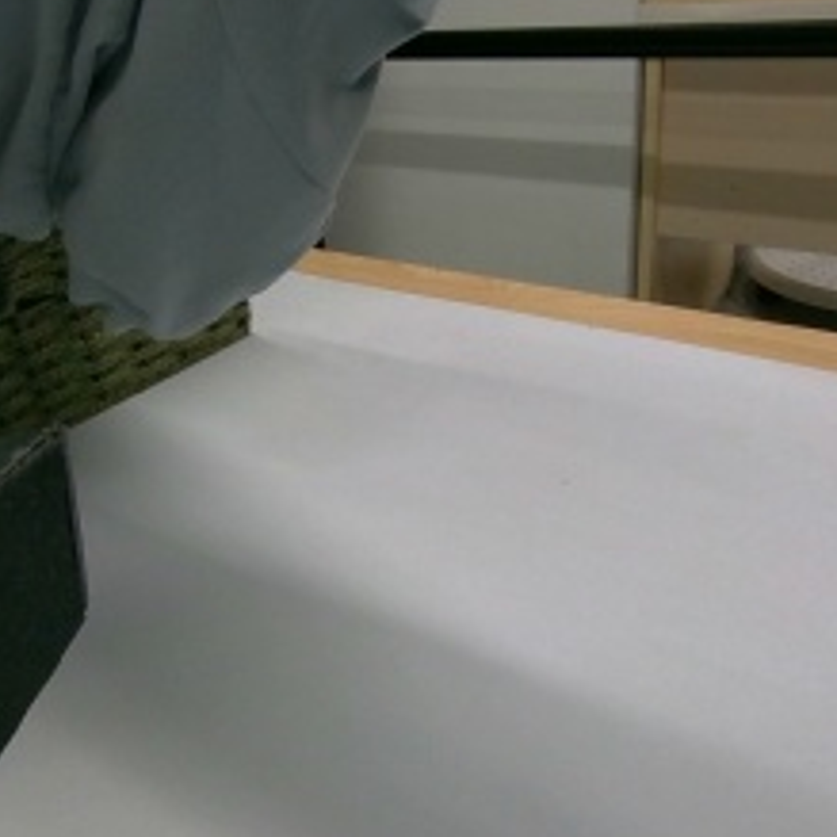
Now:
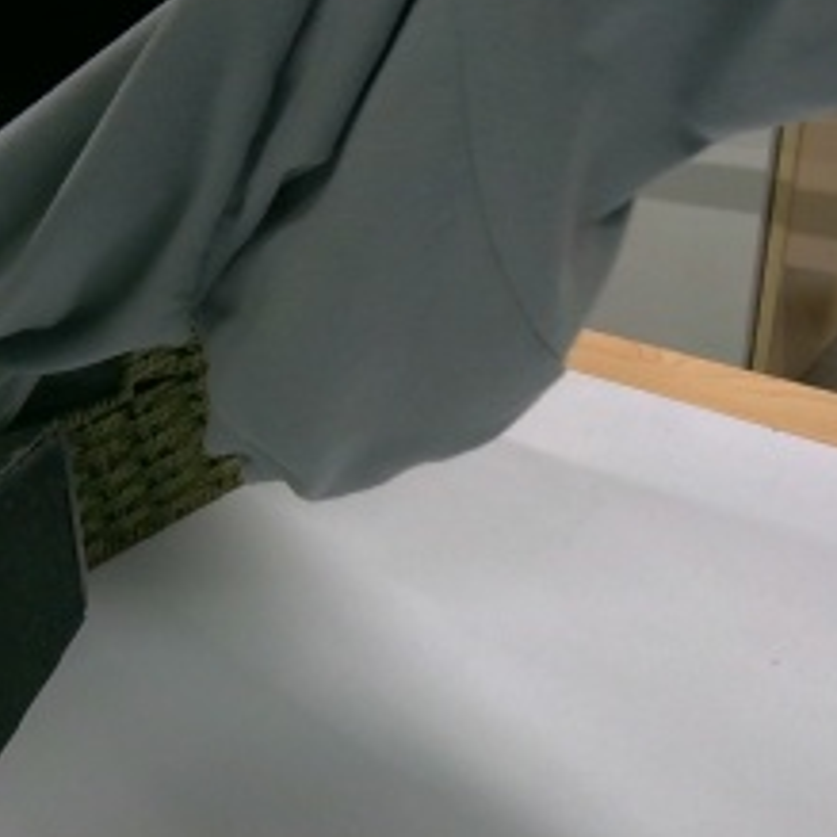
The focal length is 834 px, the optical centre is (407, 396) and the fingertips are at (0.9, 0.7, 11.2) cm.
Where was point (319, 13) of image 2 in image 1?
out of view
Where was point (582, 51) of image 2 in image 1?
out of view
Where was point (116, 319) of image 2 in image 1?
out of view
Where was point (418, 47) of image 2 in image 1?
out of view
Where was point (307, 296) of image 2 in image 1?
[131, 154]
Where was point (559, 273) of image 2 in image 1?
[308, 117]
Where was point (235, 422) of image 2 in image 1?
[87, 267]
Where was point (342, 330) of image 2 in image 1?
[159, 179]
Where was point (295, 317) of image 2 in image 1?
[123, 174]
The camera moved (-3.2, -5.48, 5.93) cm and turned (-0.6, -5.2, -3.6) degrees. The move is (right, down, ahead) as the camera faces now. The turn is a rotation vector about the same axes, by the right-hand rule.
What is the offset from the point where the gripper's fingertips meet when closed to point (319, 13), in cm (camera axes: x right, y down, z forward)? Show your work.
Match in image 1: out of view, so can't triangulate
Estimated depth ~ 16.3 cm
Right of the camera = (x - centre x) * depth / focal length = (319 - 407) * 16.3 / 834 = -1.7 cm
Down from the camera = (y - centre y) * depth / focal length = (13 - 396) * 16.3 / 834 = -7.5 cm
From the fingertips = (right, down, depth) - fingertips = (-1.7, -7.5, 16.3) - (0.9, 0.7, 11.2) = (-2.6, -8.2, 5.1) cm
Is that point where the fingertips would close? no
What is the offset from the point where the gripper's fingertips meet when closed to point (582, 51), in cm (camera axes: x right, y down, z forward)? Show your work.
Match in image 1: out of view, so can't triangulate
Estimated depth ~ 15.3 cm
Right of the camera = (x - centre x) * depth / focal length = (582 - 407) * 15.3 / 834 = 3.2 cm
Down from the camera = (y - centre y) * depth / focal length = (51 - 396) * 15.3 / 834 = -6.3 cm
From the fingertips = (right, down, depth) - fingertips = (3.2, -6.3, 15.3) - (0.9, 0.7, 11.2) = (2.3, -7.0, 4.1) cm
Is that point where the fingertips would close? no
